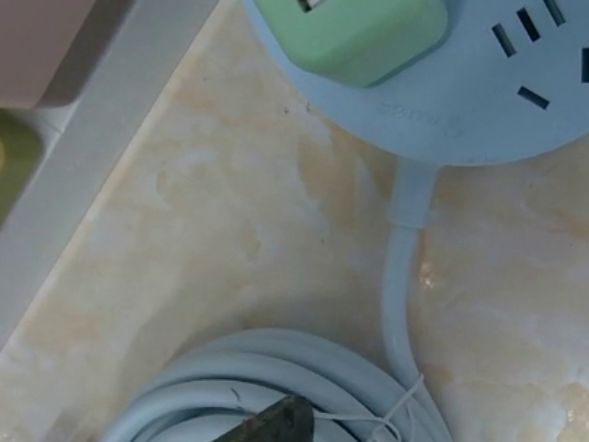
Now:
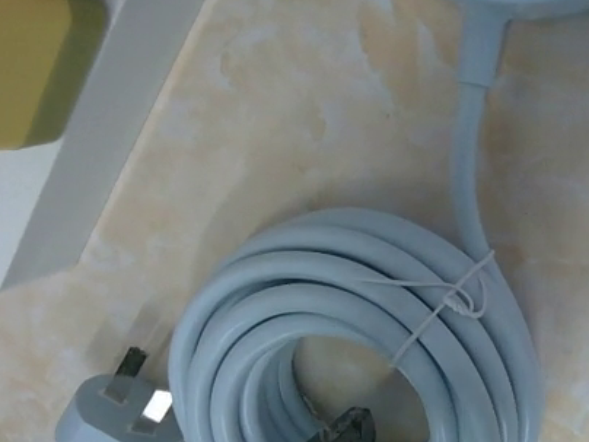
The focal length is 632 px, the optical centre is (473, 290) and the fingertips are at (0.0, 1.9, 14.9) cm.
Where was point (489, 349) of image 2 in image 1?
out of view
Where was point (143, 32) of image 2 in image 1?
[78, 156]
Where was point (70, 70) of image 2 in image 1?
[0, 200]
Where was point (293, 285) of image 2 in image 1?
[221, 415]
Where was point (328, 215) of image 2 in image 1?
[261, 336]
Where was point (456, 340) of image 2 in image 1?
out of view
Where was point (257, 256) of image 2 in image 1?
[186, 382]
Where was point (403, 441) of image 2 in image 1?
out of view
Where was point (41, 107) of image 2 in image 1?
out of view
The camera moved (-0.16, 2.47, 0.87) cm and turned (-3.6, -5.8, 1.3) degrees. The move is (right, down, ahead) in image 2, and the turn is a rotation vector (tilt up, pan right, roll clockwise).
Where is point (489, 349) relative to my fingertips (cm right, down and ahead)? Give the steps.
In image 1: out of view, so can't triangulate
Depth by eye ≈ 16.3 cm
Right of the camera = (x - centre x) * depth / focal length = (489 - 473) * 16.3 / 632 = 0.4 cm
Down from the camera = (y - centre y) * depth / focal length = (349 - 290) * 16.3 / 632 = 1.5 cm
From the fingertips = (right, down, depth) - fingertips = (0.4, 1.5, 16.3) - (0.0, 1.9, 14.9) = (0.4, -0.4, 1.4) cm
Between the fingers? maybe
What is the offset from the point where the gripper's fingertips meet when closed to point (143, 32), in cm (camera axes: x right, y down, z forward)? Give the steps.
In image 1: (78, 156)
Lens distortion: small
Corrected for the turn = (78, 156) rotated by (3.6, 5.8, -1.3) degrees = (154, 131)
Disparity in y = 131 - 32 = 99 px
Pixels from centre = 131 - 290 = -159 px
Depth = (focal length * move down - pixels from centre * move ahead) / disparity = (632 * 2.47 - (-159) * 0.87) / 99 = (1561.04 - (-138.33)) / 99 = 1699.37 / 99 = 17.2 cm
Right of the camera = (x - centre x) * depth / focal length = (143 - 473) * 17.2 / 632 = -9.0 cm
Down from the camera = (y - centre y) * depth / focal length = (32 - 290) * 17.2 / 632 = -7.0 cm
From the fingertips = (right, down, depth) - fingertips = (-9.0, -7.0, 17.2) - (0.0, 1.9, 14.9) = (-9.0, -8.9, 2.3) cm
Between the fingers? no
